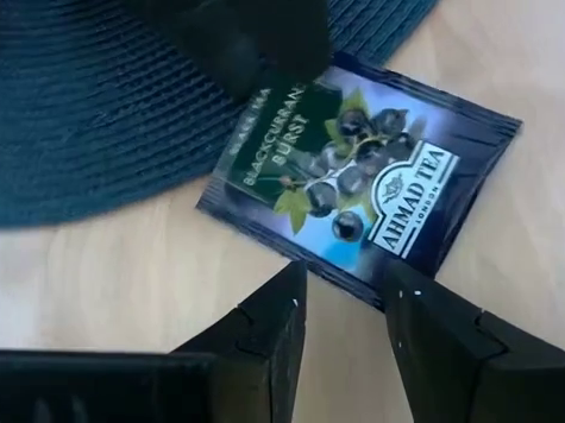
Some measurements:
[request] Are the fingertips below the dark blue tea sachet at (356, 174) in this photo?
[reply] Yes.
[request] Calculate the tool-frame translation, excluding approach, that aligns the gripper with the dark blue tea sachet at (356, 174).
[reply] Adjust 0.7 cm to the right and 2.7 cm up.
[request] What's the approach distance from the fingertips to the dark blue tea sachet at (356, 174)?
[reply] The dark blue tea sachet at (356, 174): 1.7 cm.
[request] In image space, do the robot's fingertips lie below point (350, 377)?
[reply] No.
